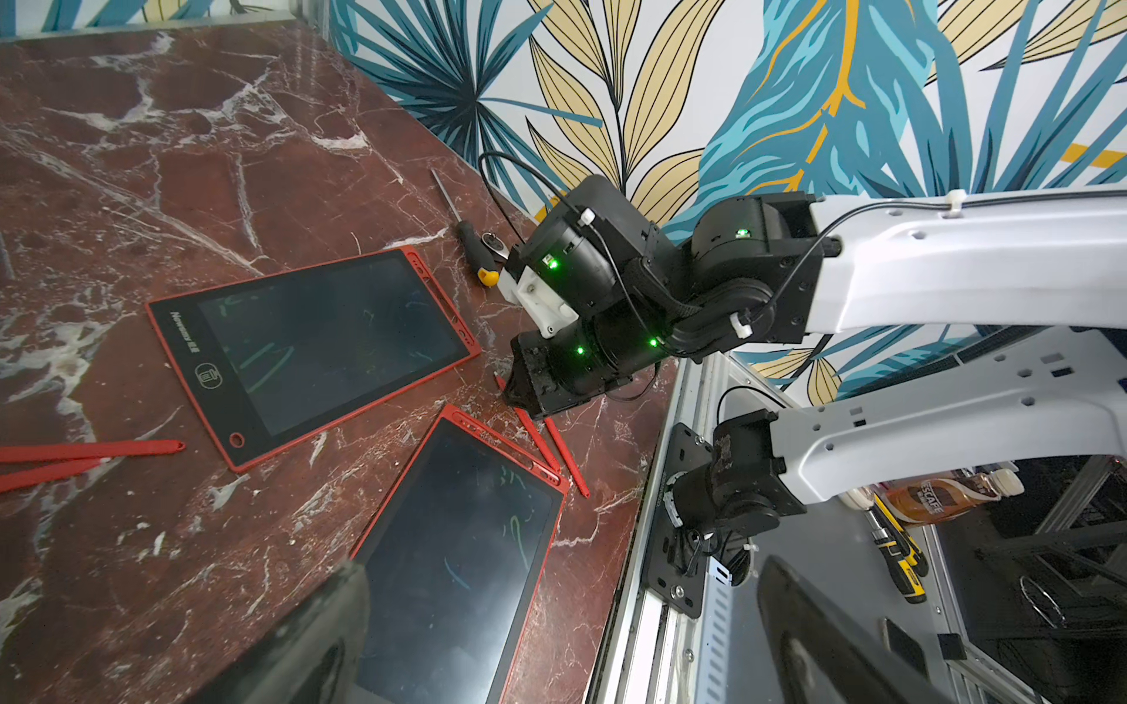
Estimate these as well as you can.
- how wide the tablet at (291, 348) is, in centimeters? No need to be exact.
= 14
